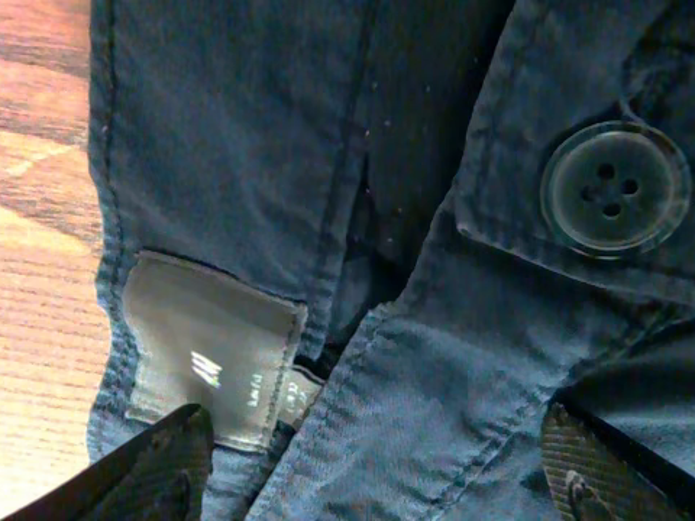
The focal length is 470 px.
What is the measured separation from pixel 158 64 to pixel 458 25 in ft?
0.140

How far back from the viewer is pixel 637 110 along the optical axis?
0.062m

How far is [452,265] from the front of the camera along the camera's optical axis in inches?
3.02

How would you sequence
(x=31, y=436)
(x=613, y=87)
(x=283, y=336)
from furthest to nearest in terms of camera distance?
1. (x=31, y=436)
2. (x=283, y=336)
3. (x=613, y=87)

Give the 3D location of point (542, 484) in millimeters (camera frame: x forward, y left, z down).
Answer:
(99, -42, 49)

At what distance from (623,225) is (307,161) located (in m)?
0.049

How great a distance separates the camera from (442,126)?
0.068m

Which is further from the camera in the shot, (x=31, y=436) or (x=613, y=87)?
(x=31, y=436)

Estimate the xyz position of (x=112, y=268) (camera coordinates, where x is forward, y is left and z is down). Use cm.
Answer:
(8.7, 4.2, 0.1)

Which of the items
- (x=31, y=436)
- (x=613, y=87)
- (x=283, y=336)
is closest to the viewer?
(x=613, y=87)

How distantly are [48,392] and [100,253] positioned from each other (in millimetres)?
44

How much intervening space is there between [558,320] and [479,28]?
0.048 metres

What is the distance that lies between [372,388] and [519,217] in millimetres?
41

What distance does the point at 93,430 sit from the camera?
107mm

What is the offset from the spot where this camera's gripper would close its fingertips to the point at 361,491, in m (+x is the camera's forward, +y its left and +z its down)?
(0.007, 0.002, 0.016)

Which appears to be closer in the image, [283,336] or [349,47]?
[349,47]

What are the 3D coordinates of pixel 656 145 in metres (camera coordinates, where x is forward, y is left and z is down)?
(0.063, -0.044, -0.016)

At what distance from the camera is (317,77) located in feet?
0.222

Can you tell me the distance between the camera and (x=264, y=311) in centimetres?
8.4

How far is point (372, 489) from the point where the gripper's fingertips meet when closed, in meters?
0.017

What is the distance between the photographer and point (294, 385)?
0.298ft

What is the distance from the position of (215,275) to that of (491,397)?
0.055 m

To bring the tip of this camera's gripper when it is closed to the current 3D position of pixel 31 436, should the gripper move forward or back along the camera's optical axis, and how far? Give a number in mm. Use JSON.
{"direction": "forward", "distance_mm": 23}

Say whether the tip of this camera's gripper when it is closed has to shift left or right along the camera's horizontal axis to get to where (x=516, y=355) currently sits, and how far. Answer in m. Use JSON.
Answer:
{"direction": "right", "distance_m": 0.024}

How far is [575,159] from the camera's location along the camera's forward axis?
0.213 ft

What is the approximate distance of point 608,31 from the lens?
58mm

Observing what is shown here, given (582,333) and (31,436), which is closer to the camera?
(582,333)
